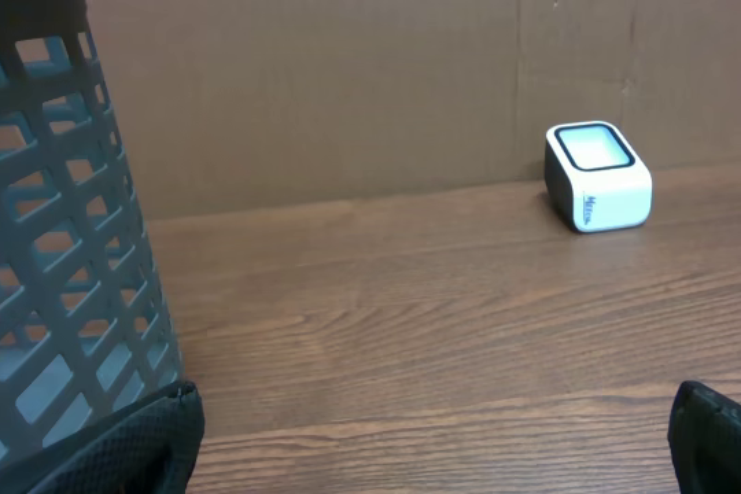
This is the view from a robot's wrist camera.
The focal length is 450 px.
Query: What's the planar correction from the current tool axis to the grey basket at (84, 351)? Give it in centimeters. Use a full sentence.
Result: The in-plane displacement from the gripper axis to the grey basket at (84, 351) amounts to 15.6cm to the left and 5.9cm down.
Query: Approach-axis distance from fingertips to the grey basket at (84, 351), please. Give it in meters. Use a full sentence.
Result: Projected onto the approach axis, the distance from the fingertips to the grey basket at (84, 351) comes to 0.089m.
